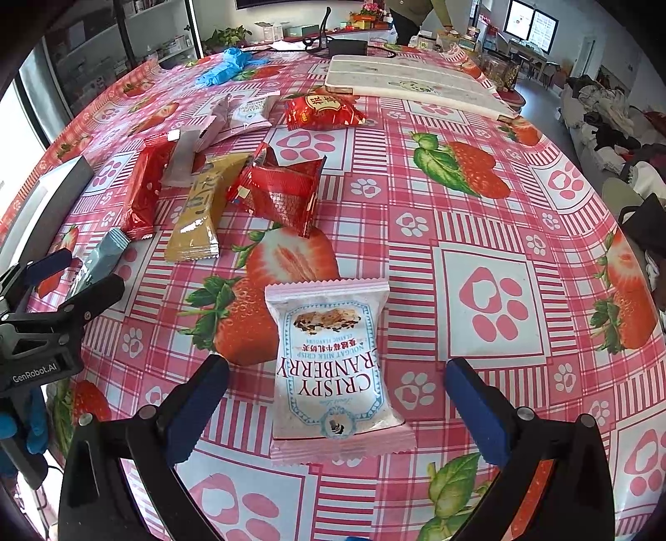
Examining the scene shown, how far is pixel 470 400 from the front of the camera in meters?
0.079

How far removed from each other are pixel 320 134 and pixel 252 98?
0.327 feet

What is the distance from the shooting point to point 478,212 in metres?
0.151

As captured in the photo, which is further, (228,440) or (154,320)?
(154,320)

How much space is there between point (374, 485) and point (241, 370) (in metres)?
0.080

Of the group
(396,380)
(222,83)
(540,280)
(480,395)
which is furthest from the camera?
(222,83)

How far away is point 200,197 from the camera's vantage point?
0.451 ft

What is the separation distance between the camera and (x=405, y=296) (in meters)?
0.126

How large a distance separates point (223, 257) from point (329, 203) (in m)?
0.071

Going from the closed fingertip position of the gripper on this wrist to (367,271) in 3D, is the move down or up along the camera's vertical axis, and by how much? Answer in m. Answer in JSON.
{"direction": "up", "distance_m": 0.043}

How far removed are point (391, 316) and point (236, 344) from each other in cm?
7.6

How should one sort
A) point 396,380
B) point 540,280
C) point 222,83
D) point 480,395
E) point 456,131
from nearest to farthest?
point 480,395
point 396,380
point 540,280
point 456,131
point 222,83

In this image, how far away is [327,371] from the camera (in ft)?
0.300

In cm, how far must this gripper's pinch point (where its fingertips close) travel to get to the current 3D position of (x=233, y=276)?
6.9

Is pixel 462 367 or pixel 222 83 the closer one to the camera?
pixel 462 367

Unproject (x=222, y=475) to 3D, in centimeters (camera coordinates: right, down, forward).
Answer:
(-5.1, 8.7, 8.4)

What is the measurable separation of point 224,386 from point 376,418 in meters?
0.065

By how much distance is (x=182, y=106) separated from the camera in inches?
9.78

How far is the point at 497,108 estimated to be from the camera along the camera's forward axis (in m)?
0.224

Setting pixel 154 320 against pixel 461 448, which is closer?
pixel 461 448

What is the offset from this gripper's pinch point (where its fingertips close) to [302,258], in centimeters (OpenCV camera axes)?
(-1.9, -5.0, 0.6)

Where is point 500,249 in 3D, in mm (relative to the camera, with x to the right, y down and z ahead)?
(104, -22, 138)

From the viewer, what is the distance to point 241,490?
82mm

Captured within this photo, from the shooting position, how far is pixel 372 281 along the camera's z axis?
0.389ft

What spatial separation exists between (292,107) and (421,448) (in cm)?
24.1

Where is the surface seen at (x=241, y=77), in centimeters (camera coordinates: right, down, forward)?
(-14.7, -32.2, 28.3)

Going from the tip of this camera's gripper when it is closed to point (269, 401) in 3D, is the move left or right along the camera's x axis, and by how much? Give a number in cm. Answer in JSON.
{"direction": "left", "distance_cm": 3.1}
